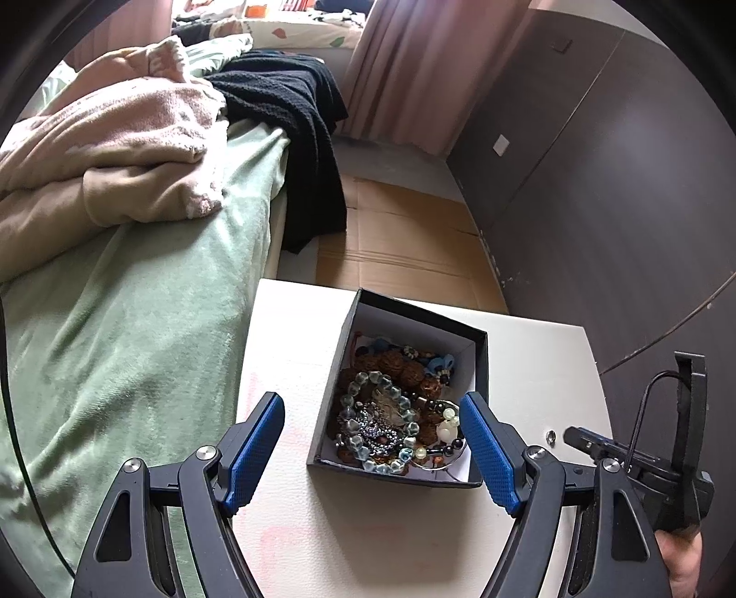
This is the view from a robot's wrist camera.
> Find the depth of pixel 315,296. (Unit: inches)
about 9.6 in
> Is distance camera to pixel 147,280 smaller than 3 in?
no
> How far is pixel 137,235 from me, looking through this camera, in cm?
about 21.0 cm
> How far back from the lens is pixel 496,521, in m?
about 0.181 m
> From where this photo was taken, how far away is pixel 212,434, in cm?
about 16.8 cm
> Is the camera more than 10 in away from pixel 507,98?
yes
